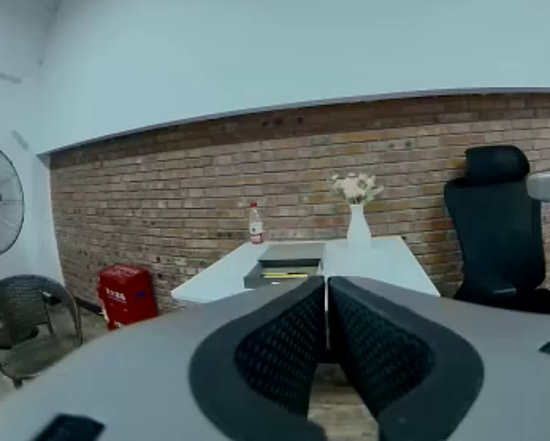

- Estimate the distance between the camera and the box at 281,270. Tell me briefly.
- The box at 281,270 sits about 85.4cm away.
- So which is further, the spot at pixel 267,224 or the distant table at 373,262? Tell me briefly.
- Probably the spot at pixel 267,224.
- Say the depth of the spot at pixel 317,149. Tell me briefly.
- About 110.3cm.
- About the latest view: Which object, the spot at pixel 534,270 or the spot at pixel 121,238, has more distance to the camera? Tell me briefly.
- The spot at pixel 121,238 sits farther back.
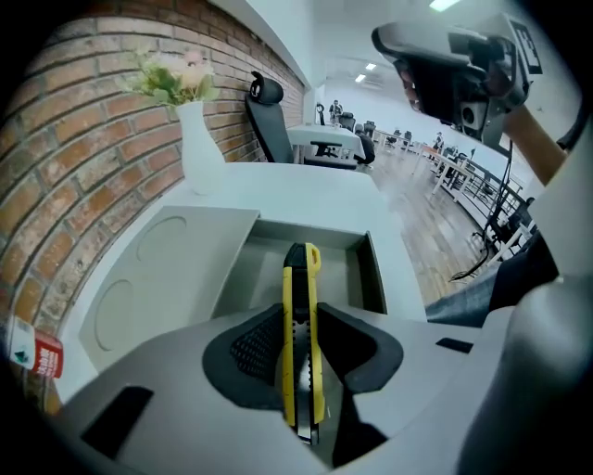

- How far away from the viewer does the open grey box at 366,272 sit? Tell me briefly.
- 14.1cm or so.
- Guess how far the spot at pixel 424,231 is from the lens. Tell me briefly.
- About 130.4cm from the camera.
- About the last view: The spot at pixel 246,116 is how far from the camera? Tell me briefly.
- It's about 59.0cm away.
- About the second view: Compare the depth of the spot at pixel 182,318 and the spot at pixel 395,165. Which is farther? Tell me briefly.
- Probably the spot at pixel 395,165.
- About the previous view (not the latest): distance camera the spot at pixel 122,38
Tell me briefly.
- About 121.1cm.
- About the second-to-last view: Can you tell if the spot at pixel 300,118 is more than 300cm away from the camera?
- No
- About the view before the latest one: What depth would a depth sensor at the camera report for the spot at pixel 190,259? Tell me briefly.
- I'd say 144.8cm.
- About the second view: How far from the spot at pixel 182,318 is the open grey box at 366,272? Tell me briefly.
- Around 17.3cm, point to point.
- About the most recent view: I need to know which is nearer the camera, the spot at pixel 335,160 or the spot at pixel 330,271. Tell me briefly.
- The spot at pixel 330,271, by the look of it.
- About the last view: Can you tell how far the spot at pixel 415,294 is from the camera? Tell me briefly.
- Estimated at 12.6cm.
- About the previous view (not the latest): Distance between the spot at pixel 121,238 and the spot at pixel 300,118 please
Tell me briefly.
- I get 146.4cm.
